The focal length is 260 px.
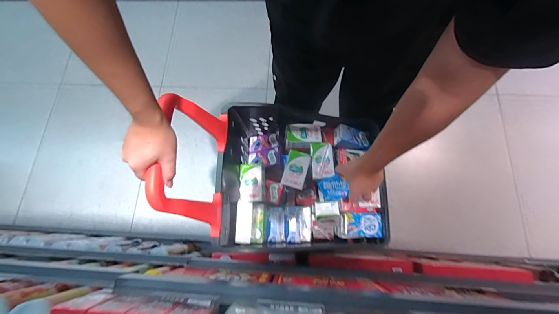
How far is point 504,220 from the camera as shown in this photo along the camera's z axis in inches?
52.51

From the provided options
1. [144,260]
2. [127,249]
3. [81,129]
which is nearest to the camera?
[144,260]

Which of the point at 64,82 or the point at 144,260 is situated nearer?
the point at 144,260

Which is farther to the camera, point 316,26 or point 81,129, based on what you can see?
point 81,129

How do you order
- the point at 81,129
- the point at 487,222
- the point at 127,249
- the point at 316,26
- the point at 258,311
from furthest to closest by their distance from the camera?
the point at 81,129, the point at 487,222, the point at 127,249, the point at 316,26, the point at 258,311

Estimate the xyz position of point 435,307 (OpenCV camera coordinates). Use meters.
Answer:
(0.237, 0.229, 0.392)

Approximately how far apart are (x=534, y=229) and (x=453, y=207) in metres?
0.339

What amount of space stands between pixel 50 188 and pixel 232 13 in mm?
1467

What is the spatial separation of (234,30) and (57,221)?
1.458 metres

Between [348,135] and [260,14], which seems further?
[260,14]

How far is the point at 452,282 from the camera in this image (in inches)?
26.89

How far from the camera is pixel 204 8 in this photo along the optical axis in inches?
66.22

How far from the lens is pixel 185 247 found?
103.2cm

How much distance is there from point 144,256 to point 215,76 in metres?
1.174

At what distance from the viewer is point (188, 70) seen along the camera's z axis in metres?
1.660

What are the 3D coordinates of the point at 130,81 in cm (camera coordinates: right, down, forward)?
(-19.3, -9.7, 33.4)

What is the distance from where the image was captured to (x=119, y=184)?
137.3 centimetres

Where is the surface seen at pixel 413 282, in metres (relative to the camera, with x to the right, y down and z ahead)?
(0.345, 0.322, 0.663)

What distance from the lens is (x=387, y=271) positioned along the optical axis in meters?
0.743

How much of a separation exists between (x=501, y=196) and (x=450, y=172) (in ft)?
0.901

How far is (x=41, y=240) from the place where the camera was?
3.065 feet

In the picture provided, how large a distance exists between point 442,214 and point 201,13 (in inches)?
76.27

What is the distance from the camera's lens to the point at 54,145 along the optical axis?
144.3cm
